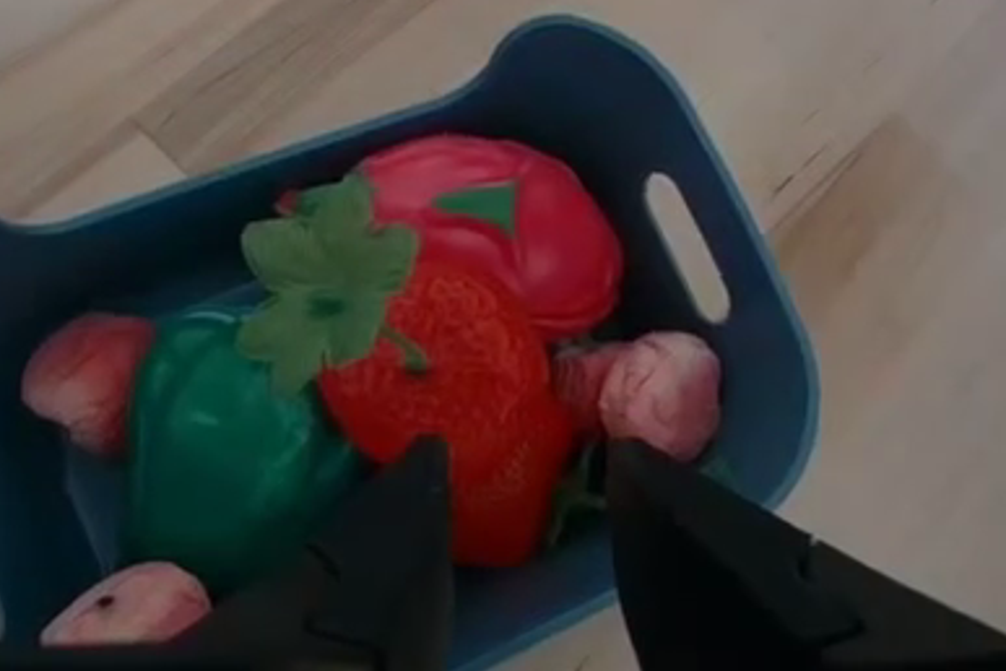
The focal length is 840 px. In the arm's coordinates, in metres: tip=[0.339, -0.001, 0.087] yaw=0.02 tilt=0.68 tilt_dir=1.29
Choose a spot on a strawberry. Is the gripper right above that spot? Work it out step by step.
Strawberry: at (448, 394)
Going straight down, the gripper lands at: (406, 529)
Error right in the image ≈ -0.003 m
Error up in the image ≈ 0.020 m
Image right, in the arm's axes = (cos(yaw), sin(yaw)) = (cos(0.02), sin(0.02)) = (1.000, 0.020)
Image up, in the arm's axes = (-sin(yaw), cos(yaw)) = (-0.020, 1.000)
Move = error right * image right + error up * image up = -0.003 * (1.000, 0.020) + 0.020 * (-0.020, 1.000) = (-0.003, 0.020) m
Target = tip + move = (0.339, -0.001) + (-0.003, 0.020) = (0.336, 0.019) m
Length of the move = sqrt((-0.003)^2 + 0.020^2) = 0.02022 m
Lined up (within 0.02 m)? 0.02022 >= 0.02, so no
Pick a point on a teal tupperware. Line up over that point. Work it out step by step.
Teal tupperware: at (749, 326)
Going straight down, the gripper lands at: (406, 529)
Error right in the image ≈ 0.058 m
Error up in the image ≈ 0.037 m
Image right, in the arm's axes = (cos(yaw), sin(yaw)) = (cos(0.02), sin(0.02)) = (1.000, 0.020)
Image up, in the arm's axes = (-sin(yaw), cos(yaw)) = (-0.020, 1.000)
Move = error right * image right + error up * image up = 0.058 * (1.000, 0.020) + 0.037 * (-0.020, 1.000) = (0.057, 0.038) m
Target = tip + move = (0.339, -0.001) + (0.057, 0.038) = (0.396, 0.037) m
Length of the move = sqrt(0.057^2 + 0.038^2) = 0.069 m
Lined up already (within 0.02 m)? 0.069 >= 0.02, so no
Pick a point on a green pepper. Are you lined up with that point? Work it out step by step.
Green pepper: at (227, 446)
Going straight down, the gripper lands at: (406, 529)
Error right in the image ≈ -0.041 m
Error up in the image ≈ 0.012 m
Image right, in the arm's axes = (cos(yaw), sin(yaw)) = (cos(0.02), sin(0.02)) = (1.000, 0.020)
Image up, in the arm's axes = (-sin(yaw), cos(yaw)) = (-0.020, 1.000)
Move = error right * image right + error up * image up = -0.041 * (1.000, 0.020) + 0.012 * (-0.020, 1.000) = (-0.041, 0.011) m
Target = tip + move = (0.339, -0.001) + (-0.041, 0.011) = (0.298, 0.010) m
Length of the move = sqrt((-0.041)^2 + 0.011^2) = 0.042 m
Lined up (within 0.02 m)? 0.042 >= 0.02, so no
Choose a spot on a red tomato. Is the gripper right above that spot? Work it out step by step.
Red tomato: at (497, 222)
Going straight down, the gripper lands at: (406, 529)
Error right in the image ≈ 0.007 m
Error up in the image ≈ 0.054 m
Image right, in the arm's axes = (cos(yaw), sin(yaw)) = (cos(0.02), sin(0.02)) = (1.000, 0.020)
Image up, in the arm's axes = (-sin(yaw), cos(yaw)) = (-0.020, 1.000)
Move = error right * image right + error up * image up = 0.007 * (1.000, 0.020) + 0.054 * (-0.020, 1.000) = (0.006, 0.054) m
Target = tip + move = (0.339, -0.001) + (0.006, 0.054) = (0.345, 0.053) m
Length of the move = sqrt(0.006^2 + 0.054^2) = 0.054 m
Lined up (within 0.02 m)? 0.054 >= 0.02, so no
